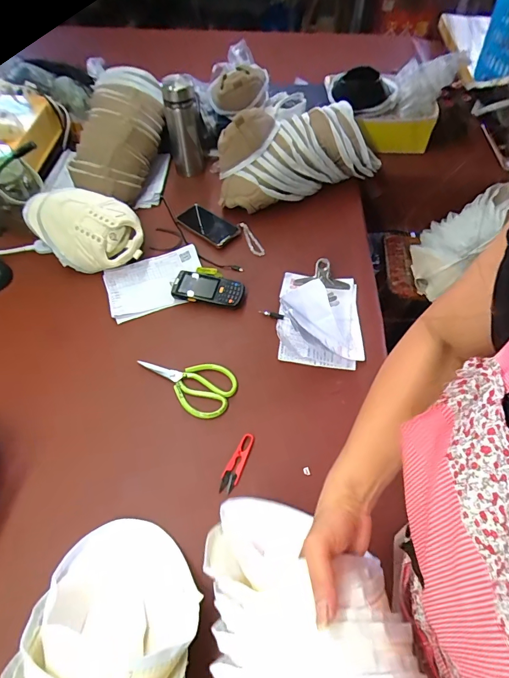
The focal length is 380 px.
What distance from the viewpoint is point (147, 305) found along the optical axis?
0.793 meters

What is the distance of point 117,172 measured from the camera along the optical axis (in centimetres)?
91.1

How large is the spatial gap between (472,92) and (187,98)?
73.8cm

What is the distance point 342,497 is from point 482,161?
1.157 m

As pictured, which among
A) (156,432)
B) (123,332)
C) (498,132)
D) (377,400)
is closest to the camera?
(377,400)

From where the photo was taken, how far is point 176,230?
0.913 metres

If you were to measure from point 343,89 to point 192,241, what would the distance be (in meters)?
0.510

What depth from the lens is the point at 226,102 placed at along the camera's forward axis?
2.968 feet

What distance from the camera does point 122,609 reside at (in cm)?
47.3

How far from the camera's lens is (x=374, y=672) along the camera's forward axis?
300mm

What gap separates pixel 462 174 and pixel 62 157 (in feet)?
3.864

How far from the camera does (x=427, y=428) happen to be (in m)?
0.304

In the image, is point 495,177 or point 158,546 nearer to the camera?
point 158,546

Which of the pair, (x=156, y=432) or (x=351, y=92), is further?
(x=351, y=92)

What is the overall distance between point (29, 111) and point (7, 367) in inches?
28.40

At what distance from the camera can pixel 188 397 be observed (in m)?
0.683

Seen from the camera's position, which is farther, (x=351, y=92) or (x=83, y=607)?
(x=351, y=92)

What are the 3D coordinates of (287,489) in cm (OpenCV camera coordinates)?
(5.2, 23.8, 60.2)

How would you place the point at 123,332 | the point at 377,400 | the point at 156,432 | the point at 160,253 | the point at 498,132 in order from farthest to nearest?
the point at 498,132 → the point at 160,253 → the point at 123,332 → the point at 156,432 → the point at 377,400

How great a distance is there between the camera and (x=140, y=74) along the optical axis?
3.357 feet

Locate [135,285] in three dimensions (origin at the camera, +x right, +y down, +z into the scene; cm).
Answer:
(-26.1, -11.7, 83.6)

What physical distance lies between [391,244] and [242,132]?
1.811 feet

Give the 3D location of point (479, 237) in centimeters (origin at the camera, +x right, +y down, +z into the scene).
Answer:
(55.5, -25.1, 94.3)
